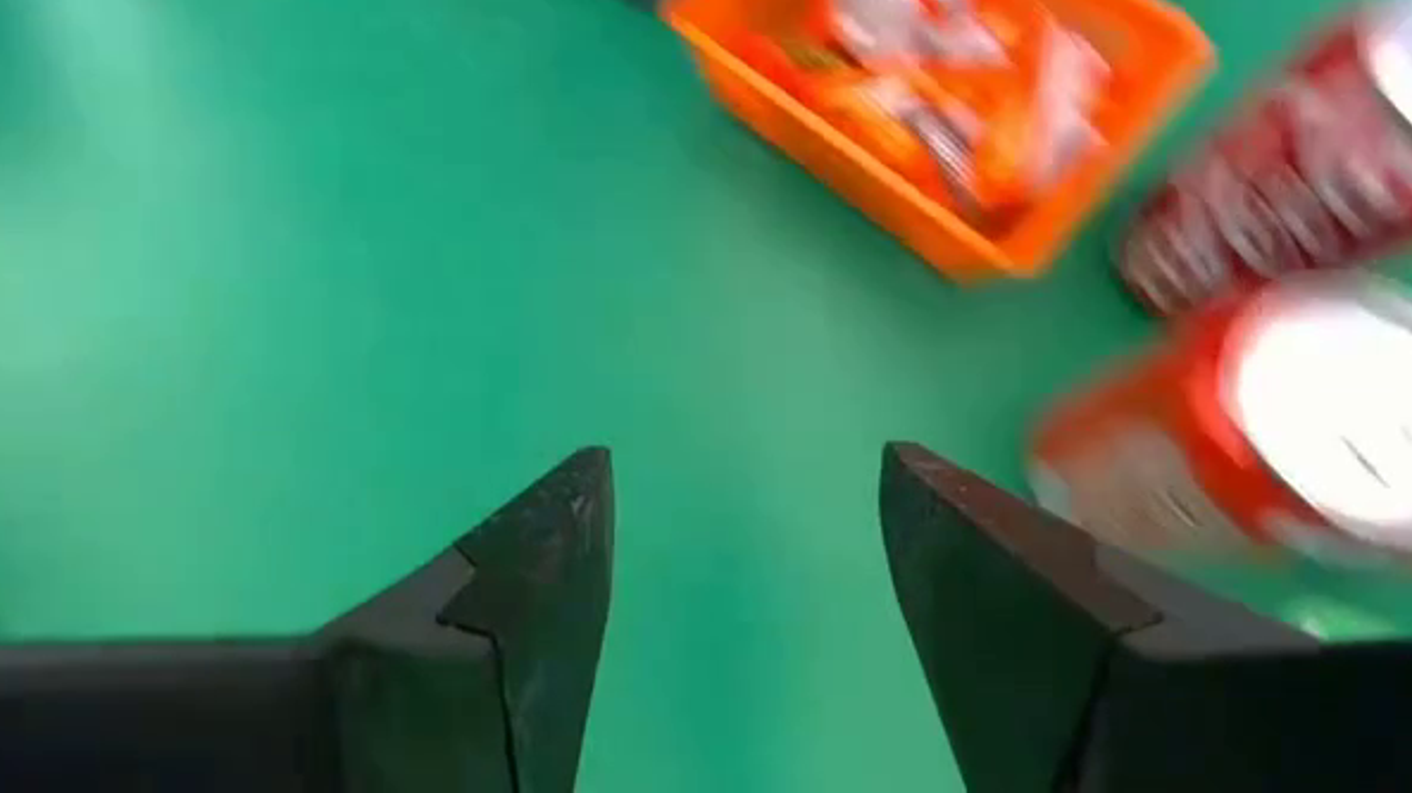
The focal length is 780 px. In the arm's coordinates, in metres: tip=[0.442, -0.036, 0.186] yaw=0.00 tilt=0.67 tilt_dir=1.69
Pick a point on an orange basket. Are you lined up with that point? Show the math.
Orange basket: at (946, 79)
Where the gripper would land if lowered vertically: (741, 564)
Gap right in the picture ≈ 0.081 m
Gap up in the picture ≈ 0.176 m
Picture right, in the arm's axes = (cos(yaw), sin(yaw)) = (cos(0.00), sin(0.00)) = (1.000, 0.000)
Picture up, in the arm's axes = (-sin(yaw), cos(yaw)) = (0.000, 1.000)
Move = gap right * picture right + gap up * picture up = 0.081 * (1.000, 0.000) + 0.176 * (0.000, 1.000) = (0.081, 0.176) m
New position = tip + move = (0.442, -0.036) + (0.081, 0.176) = (0.523, 0.140) m
Length of the move = sqrt(0.081^2 + 0.176^2) = 0.194 m
Lined up (within 0.02 m)? 0.194 >= 0.02, so no
